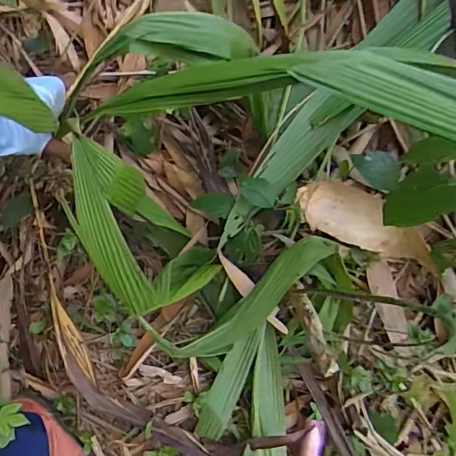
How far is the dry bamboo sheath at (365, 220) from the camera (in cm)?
81.2
